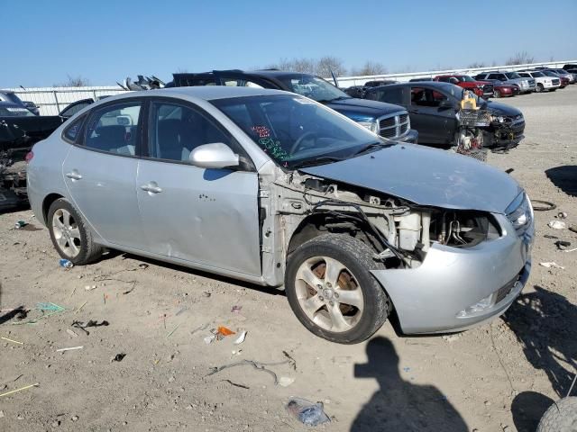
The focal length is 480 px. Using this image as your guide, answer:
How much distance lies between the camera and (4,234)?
6508 millimetres

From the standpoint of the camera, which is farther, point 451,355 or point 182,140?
point 182,140

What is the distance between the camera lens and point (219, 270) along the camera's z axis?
3.82 m

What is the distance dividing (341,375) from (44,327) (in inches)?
98.9

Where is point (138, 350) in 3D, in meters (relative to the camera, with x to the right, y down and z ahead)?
(-1.10, 0.98, 3.47)

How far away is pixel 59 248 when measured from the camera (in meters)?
5.17

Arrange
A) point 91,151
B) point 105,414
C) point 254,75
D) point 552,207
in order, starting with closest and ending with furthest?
point 105,414 < point 91,151 < point 552,207 < point 254,75

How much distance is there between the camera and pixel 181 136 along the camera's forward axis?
12.9 ft

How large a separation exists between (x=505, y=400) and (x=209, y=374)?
181cm

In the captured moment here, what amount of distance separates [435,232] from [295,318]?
1308 millimetres

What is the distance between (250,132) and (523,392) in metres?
2.52

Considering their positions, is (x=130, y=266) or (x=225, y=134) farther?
(x=130, y=266)

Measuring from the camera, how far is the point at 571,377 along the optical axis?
2.87 metres

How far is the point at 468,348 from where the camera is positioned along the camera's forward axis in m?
3.25

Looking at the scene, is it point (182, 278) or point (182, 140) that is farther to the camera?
point (182, 278)

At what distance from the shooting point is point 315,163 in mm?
3574

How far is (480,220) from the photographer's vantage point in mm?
3176

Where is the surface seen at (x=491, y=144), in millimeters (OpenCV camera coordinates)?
(4558, -1607, 10656)

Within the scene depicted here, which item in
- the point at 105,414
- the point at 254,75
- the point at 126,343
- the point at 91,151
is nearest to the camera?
the point at 105,414

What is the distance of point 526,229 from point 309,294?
1.57 metres

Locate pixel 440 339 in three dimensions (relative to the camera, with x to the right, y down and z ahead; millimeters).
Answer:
(1086, 886, 3398)

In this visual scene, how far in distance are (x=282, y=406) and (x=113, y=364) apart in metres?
1.31

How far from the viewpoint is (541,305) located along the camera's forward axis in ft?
12.2
